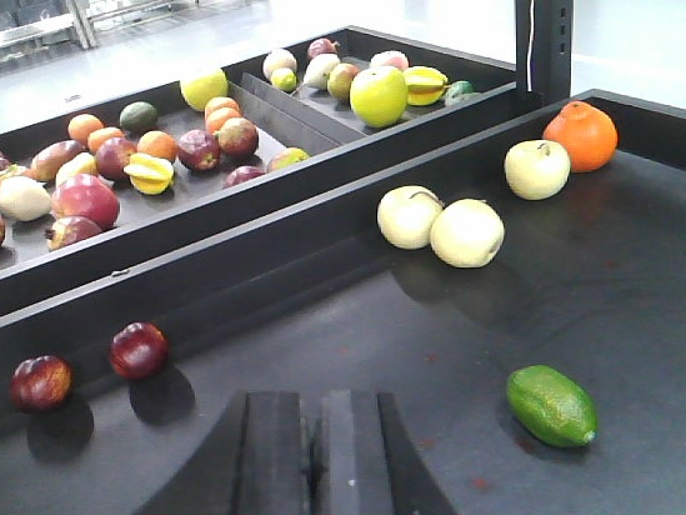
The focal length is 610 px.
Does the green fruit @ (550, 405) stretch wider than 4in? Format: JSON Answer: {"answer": false}
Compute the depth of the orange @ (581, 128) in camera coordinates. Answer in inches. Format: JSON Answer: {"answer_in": 33.5}
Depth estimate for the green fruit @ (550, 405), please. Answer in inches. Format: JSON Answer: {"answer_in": 19.8}
